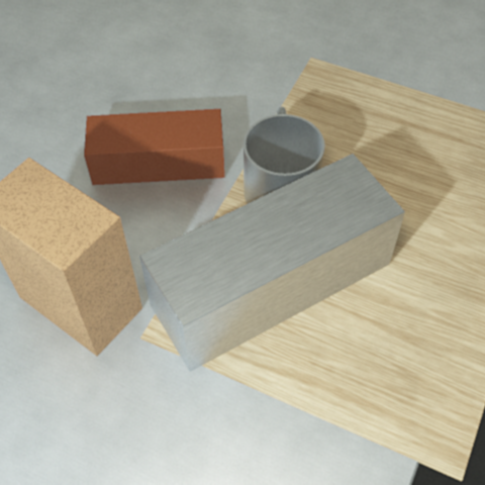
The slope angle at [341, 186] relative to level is 0 deg.
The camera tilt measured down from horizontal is 56 deg.
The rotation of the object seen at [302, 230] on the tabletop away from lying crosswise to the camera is 31 deg.
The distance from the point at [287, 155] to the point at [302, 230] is 173 mm.
